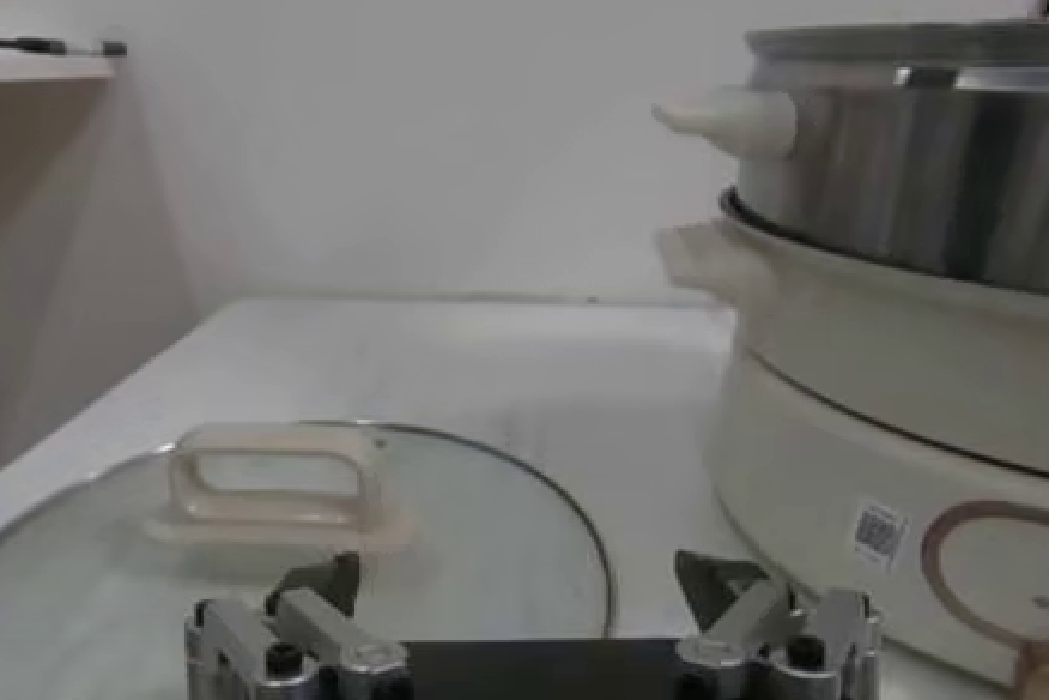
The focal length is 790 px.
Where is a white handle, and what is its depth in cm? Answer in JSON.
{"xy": [353, 521], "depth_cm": 32.8}
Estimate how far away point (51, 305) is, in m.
0.77
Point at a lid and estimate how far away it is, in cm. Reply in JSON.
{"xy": [44, 660], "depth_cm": 29.8}
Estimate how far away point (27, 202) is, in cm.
73.1
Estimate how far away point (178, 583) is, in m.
0.34
